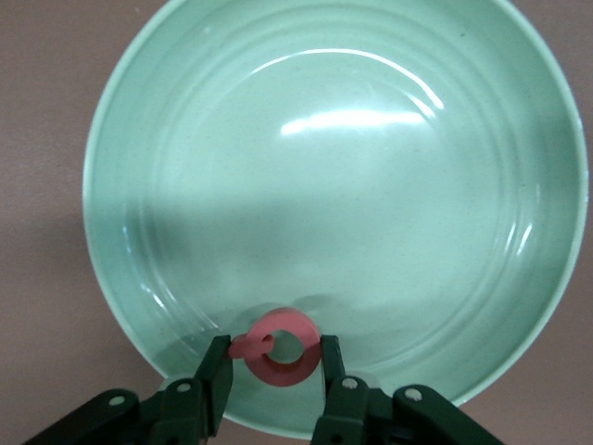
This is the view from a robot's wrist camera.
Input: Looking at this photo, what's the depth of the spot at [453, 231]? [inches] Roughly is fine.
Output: 6 in.
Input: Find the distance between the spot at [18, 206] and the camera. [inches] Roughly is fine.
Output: 6 in.
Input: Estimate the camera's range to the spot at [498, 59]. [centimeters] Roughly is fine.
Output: 14 cm.
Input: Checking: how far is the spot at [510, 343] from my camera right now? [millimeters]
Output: 152 mm.
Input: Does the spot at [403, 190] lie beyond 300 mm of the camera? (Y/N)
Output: N.
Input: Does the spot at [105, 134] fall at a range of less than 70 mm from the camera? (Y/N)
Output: N.
